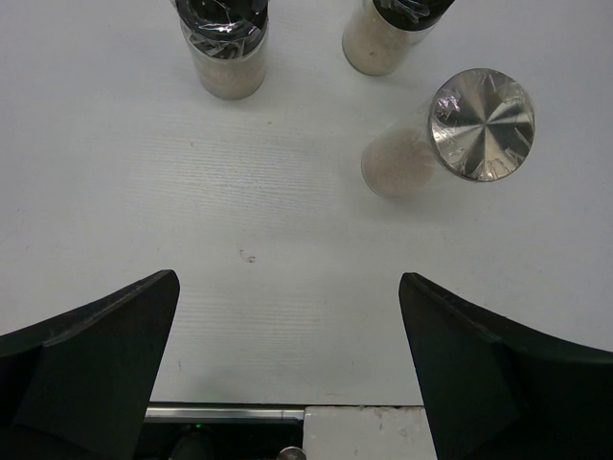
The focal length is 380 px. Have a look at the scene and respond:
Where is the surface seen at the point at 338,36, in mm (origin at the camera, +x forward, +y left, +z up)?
(360, -35, 193)

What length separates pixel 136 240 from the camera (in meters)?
0.34

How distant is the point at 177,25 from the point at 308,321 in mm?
301

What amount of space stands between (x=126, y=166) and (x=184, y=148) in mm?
54

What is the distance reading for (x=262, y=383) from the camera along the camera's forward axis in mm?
353

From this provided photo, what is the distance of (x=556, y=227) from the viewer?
391mm

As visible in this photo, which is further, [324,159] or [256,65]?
[324,159]

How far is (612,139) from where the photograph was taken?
0.40 metres

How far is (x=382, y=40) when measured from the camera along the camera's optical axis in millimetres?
302

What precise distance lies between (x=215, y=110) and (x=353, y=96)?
133mm

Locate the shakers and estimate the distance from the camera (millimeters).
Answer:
[218,43], 243 millimeters

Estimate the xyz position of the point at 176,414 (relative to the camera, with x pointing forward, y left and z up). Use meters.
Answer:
(0.347, 0.117, -0.167)

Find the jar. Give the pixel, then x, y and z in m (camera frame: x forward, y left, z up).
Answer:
(478, 114), at (0.216, -0.103, 0.071)

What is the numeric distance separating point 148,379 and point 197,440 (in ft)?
0.78

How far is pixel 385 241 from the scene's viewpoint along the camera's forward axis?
367 millimetres

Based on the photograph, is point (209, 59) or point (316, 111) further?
point (316, 111)

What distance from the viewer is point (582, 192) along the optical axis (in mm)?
395

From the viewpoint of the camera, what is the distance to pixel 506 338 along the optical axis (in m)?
0.08

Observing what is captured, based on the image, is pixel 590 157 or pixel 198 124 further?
pixel 590 157
